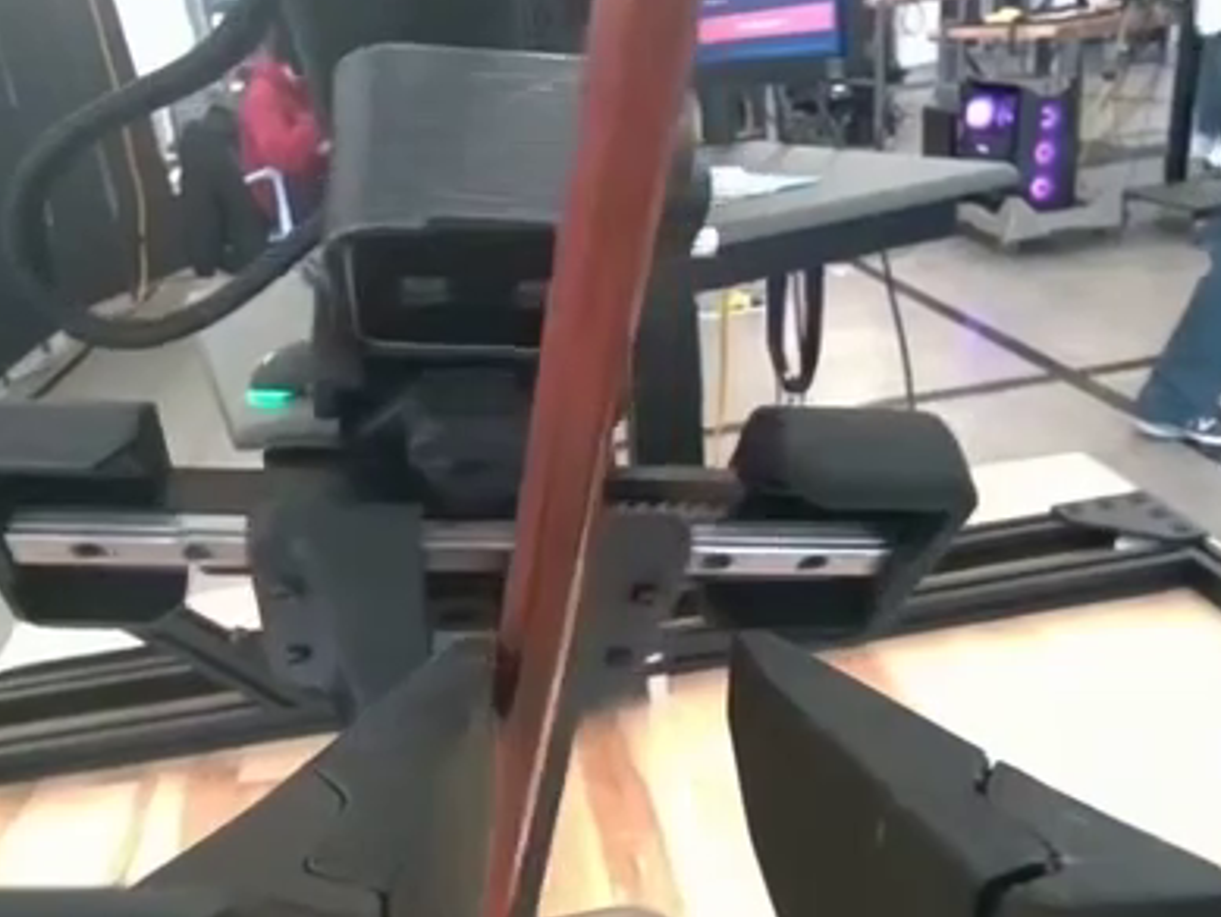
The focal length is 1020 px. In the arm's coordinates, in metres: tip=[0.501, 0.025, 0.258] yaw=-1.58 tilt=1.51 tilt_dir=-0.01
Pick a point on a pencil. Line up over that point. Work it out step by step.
Pencil: pixel (591, 334)
Where the gripper would land: below the image
Gap right in the image ≈ -0.001 m
Gap up in the image ≈ -0.006 m (measured parallel to the ground, though from here the point appears above the landing spot)
Image right, in the arm's axes = (cos(yaw), sin(yaw)) = (cos(-1.58), sin(-1.58)) = (-0.009, -1.000)
Image up, in the arm's axes = (-sin(yaw), cos(yaw)) = (1.000, -0.009)
Move = gap right × image right + gap up × image up = -0.001 × (-0.009, -1.000) + (-0.006) × (1.000, -0.009) = (-0.006, 0.001) m
Target = tip + move = (0.501, 0.025) + (-0.006, 0.001) = (0.495, 0.026) m
Distance to move = √((-0.006)² + 0.001²) = 0.006 m
Lined up before moving (within 0.02 m)? 0.006 < 0.02, so yes
